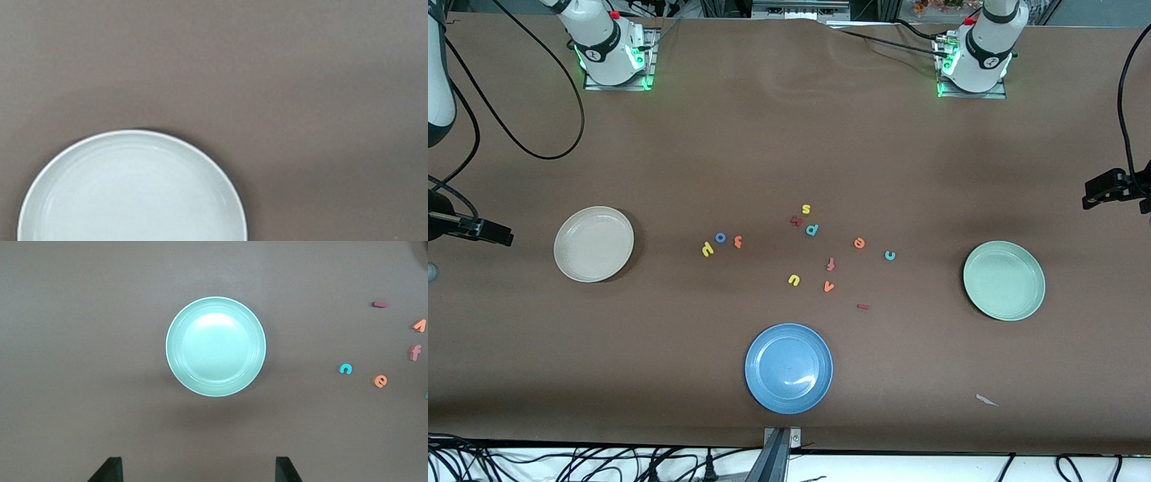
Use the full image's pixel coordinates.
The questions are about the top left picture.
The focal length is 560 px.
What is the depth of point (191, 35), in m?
0.470
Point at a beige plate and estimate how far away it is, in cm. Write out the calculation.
Location: (132, 237)
Edge pixels: (18, 238), (247, 238)
Apparent span = 247 - 18 = 229 px
Actual span ≈ 19.9 cm
Distance = focal length · actual span / apparent span = 560 · 19.9 / 229 = 48.7 cm
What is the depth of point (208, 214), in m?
0.497
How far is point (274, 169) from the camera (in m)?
0.496
